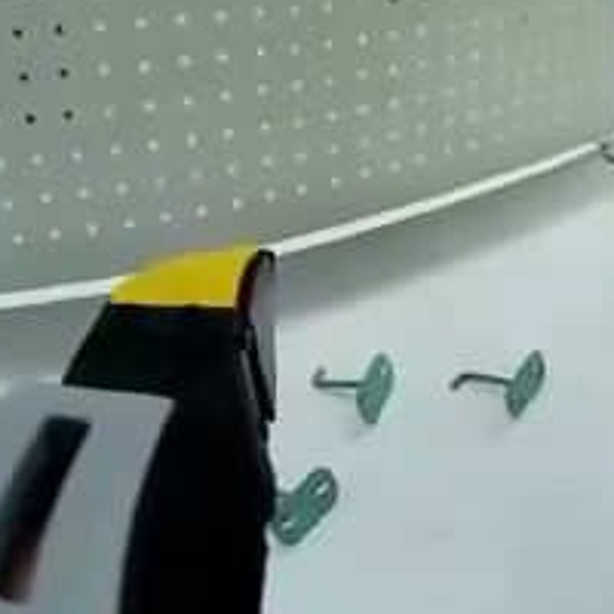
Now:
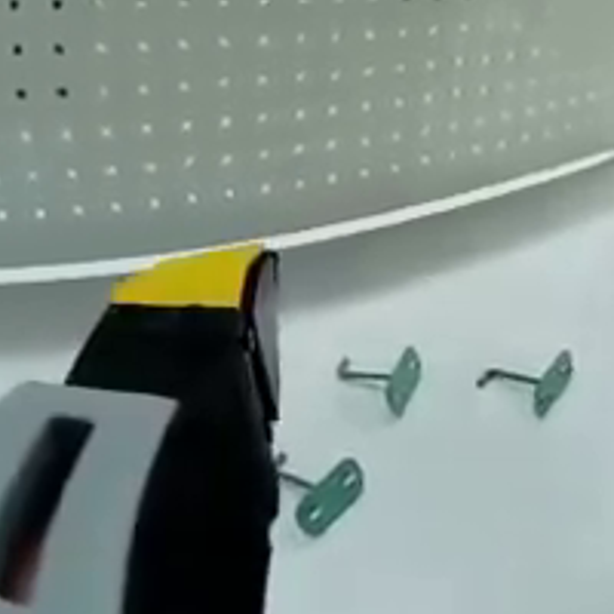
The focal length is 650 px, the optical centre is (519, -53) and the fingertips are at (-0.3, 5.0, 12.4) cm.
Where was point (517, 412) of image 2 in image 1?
[491, 415]
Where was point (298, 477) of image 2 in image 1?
[275, 487]
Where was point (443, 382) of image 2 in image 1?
[416, 387]
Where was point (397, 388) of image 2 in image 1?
[369, 395]
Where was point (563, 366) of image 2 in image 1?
[535, 367]
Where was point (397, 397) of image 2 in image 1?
[369, 404]
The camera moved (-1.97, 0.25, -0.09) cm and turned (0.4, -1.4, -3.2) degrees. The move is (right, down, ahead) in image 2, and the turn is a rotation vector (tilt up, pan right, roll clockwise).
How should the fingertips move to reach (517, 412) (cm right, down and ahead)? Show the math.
In image 1: (491, 415)
Lens distortion: too large to triangulate
Estimated depth: about 27.2 cm
Right of the camera: about -0.1 cm
Down from the camera: about 24.0 cm
From the fingertips = (right, down, depth) - fingertips = (-0.1, 24.0, 27.2) - (-0.3, 5.0, 12.4) = (0.2, 19.0, 14.8) cm
Is that point where the fingertips would close? no
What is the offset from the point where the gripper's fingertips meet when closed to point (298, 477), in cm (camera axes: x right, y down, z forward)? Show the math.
In image 1: (275, 487)
Lens distortion: too large to triangulate
Estimated depth: about 20.5 cm
Right of the camera: about -9.9 cm
Down from the camera: about 23.7 cm
From the fingertips = (right, down, depth) - fingertips = (-9.9, 23.7, 20.5) - (-0.3, 5.0, 12.4) = (-9.6, 18.7, 8.1) cm
Is that point where the fingertips would close? no
